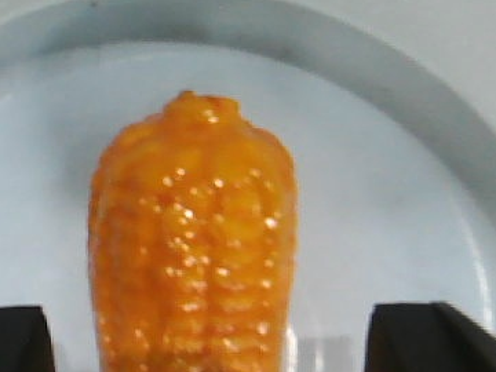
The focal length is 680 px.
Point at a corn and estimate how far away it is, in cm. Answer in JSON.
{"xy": [192, 200], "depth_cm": 12.6}
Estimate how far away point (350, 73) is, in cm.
16.2
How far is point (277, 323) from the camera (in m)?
0.137
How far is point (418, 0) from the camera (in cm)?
15.9
